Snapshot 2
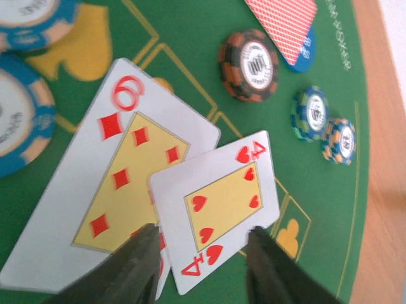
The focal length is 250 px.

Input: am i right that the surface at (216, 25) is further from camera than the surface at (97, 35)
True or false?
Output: true
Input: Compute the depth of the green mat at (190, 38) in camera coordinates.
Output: about 12.1 centimeters
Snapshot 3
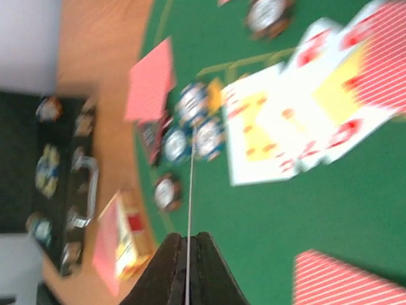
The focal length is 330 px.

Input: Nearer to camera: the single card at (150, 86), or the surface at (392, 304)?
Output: the surface at (392, 304)
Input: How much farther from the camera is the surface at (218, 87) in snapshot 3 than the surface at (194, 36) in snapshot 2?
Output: 18.9 centimeters
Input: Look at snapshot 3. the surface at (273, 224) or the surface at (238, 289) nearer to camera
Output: the surface at (238, 289)
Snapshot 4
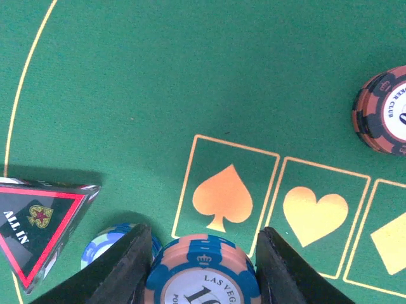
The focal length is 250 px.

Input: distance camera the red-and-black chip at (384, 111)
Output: about 10.6 centimeters
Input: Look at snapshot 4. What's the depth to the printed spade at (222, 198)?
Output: about 12.5 centimeters
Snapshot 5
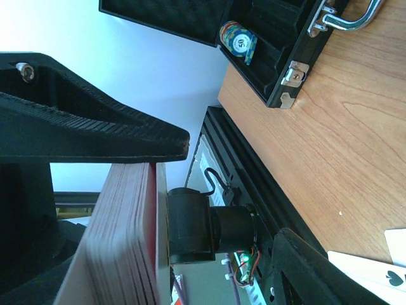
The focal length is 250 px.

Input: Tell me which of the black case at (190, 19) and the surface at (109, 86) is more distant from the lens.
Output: the surface at (109, 86)
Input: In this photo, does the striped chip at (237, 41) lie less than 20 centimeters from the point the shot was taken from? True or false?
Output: false
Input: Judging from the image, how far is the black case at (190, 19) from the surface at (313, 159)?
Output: about 31.4 centimeters
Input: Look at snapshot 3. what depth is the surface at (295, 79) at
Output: about 24.7 centimeters
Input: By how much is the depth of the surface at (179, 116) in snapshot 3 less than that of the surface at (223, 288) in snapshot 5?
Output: 8.0 centimeters
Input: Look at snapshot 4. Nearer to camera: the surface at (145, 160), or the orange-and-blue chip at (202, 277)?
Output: the orange-and-blue chip at (202, 277)
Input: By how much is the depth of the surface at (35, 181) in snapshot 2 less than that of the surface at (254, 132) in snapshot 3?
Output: 19.5 centimeters
